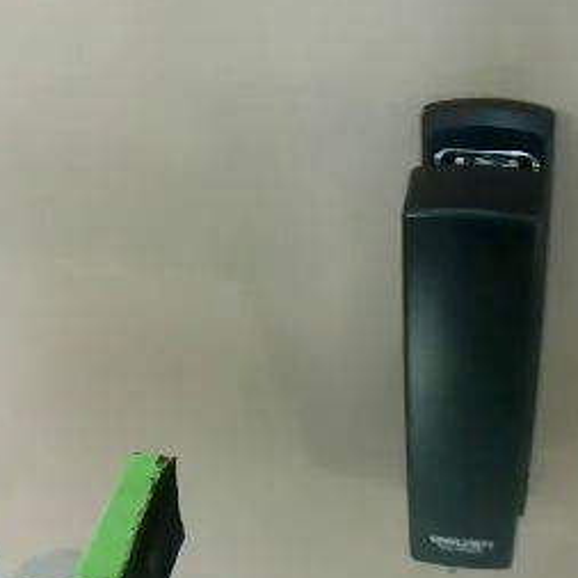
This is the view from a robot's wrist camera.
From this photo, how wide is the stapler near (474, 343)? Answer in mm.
About 28 mm.

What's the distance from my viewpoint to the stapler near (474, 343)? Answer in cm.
16.6 cm.

